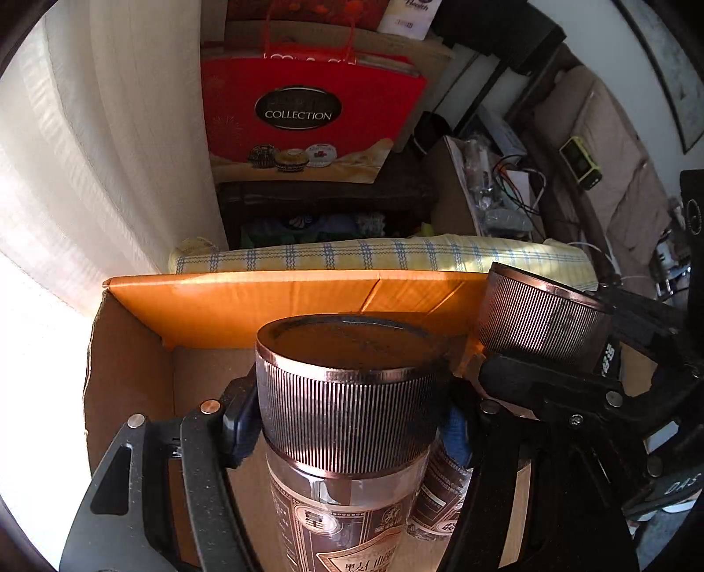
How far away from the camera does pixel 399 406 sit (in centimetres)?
6.3

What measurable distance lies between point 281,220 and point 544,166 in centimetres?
76.1

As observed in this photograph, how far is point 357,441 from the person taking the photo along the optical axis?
0.200ft

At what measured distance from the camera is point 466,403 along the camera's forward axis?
0.078 meters

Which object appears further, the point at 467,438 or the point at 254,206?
the point at 254,206

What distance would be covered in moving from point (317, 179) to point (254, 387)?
16.71 inches

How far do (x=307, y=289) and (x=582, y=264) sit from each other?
18.09 inches

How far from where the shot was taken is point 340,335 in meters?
0.087

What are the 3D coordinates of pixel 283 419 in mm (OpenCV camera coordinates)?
(-18, 38, 67)

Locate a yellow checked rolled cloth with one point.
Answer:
(379, 255)

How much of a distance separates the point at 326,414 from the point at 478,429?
0.047 m

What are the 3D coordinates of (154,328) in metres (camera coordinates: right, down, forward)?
(-0.108, 0.025, 0.120)

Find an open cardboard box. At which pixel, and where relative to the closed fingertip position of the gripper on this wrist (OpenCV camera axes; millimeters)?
(132, 361), offset (-108, 4, -31)

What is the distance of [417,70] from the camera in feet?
0.950

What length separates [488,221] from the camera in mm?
474

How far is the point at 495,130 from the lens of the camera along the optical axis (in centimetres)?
70.5

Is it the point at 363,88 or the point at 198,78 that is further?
the point at 363,88

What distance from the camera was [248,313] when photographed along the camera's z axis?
0.117 meters

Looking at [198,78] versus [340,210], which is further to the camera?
[340,210]
